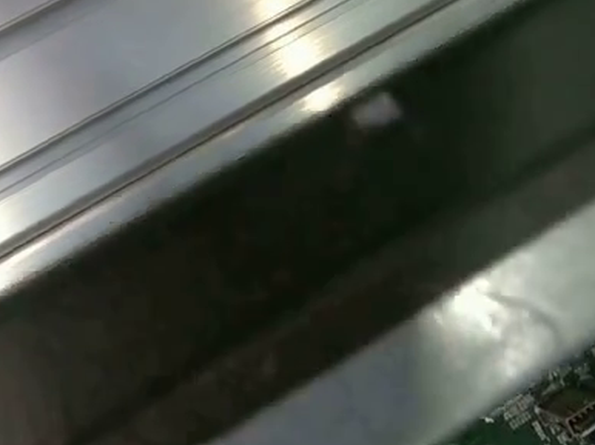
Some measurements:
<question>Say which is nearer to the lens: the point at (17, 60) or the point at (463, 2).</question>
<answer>the point at (17, 60)</answer>
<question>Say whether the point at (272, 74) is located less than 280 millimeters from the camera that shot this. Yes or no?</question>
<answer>yes</answer>
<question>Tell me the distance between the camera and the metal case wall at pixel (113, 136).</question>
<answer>193 millimeters</answer>
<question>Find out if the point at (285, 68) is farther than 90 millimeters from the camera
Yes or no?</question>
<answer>yes</answer>
